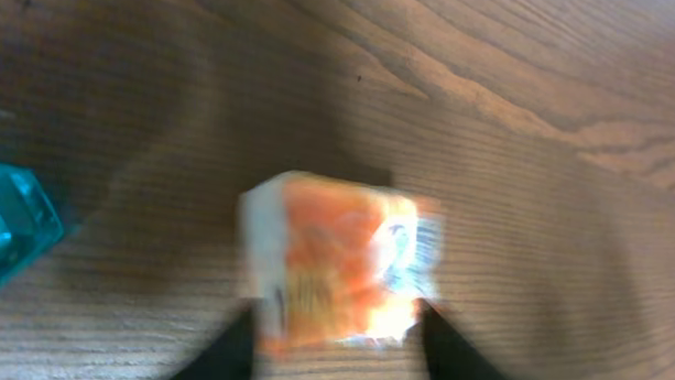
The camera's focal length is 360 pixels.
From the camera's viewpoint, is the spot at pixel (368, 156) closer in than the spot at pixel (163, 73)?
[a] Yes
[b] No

b

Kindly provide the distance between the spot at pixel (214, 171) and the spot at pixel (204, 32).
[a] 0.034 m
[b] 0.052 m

b

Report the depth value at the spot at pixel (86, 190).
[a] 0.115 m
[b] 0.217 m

a

